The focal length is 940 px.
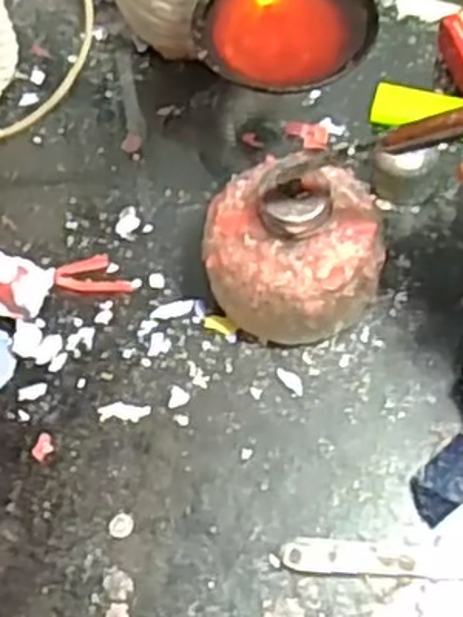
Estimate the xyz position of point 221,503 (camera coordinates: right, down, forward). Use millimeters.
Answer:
(-4, 78, 385)

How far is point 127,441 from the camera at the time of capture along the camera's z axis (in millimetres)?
400

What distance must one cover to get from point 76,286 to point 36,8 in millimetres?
177

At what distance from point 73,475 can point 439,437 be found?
0.495 ft

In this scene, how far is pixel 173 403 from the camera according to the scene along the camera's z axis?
1.328 ft

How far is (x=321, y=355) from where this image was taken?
408mm

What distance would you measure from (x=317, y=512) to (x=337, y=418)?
0.04 m

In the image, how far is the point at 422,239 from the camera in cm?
42.8

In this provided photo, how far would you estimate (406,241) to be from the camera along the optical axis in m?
0.43

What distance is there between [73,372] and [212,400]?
0.06 metres

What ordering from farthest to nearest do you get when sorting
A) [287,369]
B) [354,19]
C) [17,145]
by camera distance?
[17,145], [287,369], [354,19]

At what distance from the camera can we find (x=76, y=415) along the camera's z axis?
40.7cm

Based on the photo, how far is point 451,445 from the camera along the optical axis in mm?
385

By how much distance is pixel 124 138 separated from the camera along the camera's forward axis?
46.8 cm

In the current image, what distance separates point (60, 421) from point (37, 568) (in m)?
0.06

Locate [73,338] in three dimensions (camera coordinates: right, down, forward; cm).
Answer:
(-6.9, 1.3, 42.2)

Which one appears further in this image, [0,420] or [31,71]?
[31,71]

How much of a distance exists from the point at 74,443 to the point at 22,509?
0.03 m

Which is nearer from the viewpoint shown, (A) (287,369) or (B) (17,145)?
(A) (287,369)

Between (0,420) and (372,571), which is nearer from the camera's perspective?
(372,571)

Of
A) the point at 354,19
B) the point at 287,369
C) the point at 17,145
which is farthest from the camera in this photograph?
the point at 17,145

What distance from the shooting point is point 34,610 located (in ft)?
1.23

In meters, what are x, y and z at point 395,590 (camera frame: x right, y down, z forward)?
(0.063, 0.107, 0.362)
